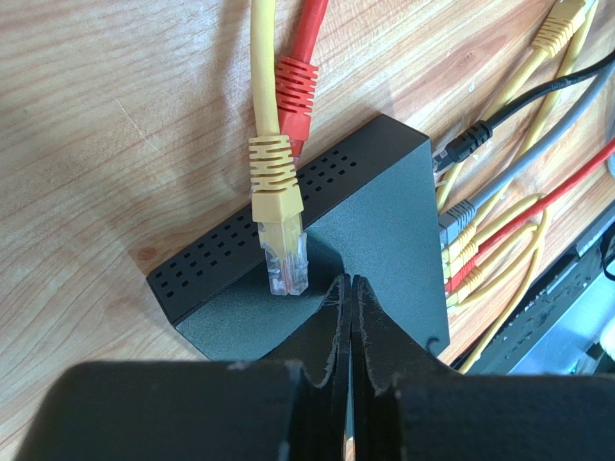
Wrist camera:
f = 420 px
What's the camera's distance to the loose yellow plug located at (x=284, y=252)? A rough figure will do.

0.12 m

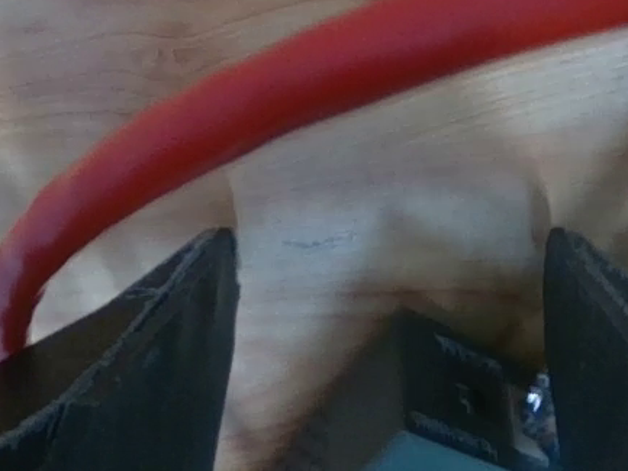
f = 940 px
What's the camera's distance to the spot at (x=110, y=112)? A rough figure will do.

0.14 m

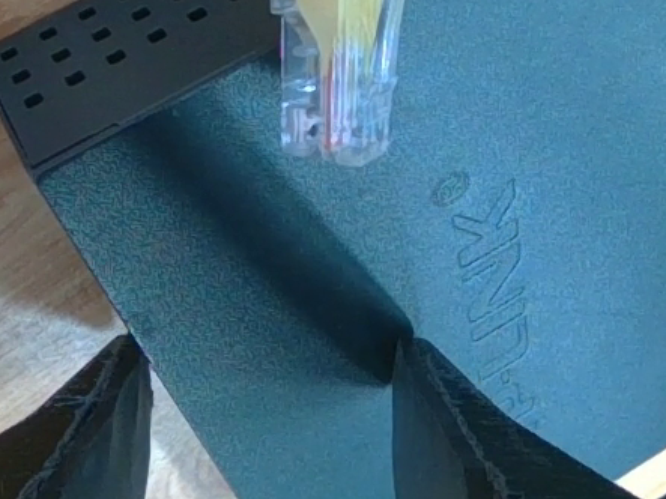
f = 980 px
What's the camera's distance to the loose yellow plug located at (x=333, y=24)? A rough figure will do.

0.09 m

